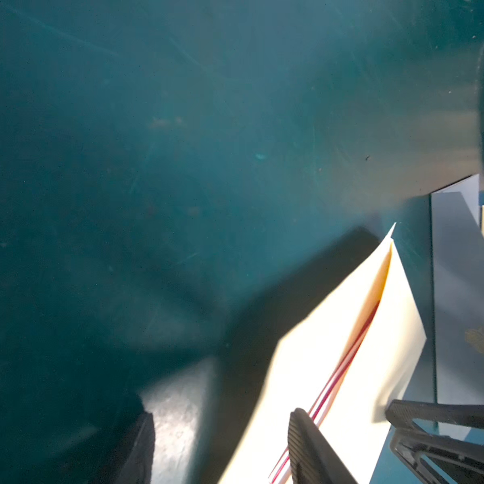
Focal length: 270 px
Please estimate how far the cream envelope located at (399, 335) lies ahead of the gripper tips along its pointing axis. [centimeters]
8.7

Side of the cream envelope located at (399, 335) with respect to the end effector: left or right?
right

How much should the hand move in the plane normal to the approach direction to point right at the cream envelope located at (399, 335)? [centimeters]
right by 12.7, then down by 4.6

